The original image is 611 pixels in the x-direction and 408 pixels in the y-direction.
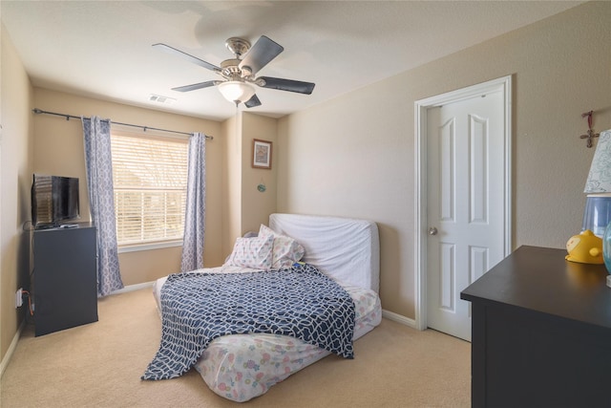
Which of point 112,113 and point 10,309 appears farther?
point 112,113

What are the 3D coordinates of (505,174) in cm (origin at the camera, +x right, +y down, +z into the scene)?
(148, -22, 204)

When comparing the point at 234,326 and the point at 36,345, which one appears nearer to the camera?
the point at 234,326

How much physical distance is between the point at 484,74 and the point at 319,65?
1325 millimetres

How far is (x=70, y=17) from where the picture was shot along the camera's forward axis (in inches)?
72.3

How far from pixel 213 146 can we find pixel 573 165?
4.11 meters

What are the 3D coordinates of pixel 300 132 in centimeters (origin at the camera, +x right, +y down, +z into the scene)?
(-7, -99, 381)

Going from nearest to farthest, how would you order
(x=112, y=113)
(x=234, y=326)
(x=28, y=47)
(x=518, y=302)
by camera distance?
1. (x=518, y=302)
2. (x=234, y=326)
3. (x=28, y=47)
4. (x=112, y=113)

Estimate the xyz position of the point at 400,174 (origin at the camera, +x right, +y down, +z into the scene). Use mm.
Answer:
(922, -287, 2686)

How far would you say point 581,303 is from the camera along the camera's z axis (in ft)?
2.56

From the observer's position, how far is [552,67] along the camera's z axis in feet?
6.06

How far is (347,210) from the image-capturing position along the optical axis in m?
3.21

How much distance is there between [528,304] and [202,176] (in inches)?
157

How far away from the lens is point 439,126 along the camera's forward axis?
8.22 feet

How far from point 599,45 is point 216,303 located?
122 inches

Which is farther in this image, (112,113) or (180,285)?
(112,113)

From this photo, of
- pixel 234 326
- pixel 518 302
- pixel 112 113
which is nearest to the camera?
pixel 518 302

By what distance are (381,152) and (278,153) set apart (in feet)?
5.95

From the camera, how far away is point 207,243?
4289 mm

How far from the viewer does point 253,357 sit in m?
1.69

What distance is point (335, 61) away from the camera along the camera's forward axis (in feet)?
7.90

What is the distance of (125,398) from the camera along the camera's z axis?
1697 millimetres

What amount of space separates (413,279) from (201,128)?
141 inches
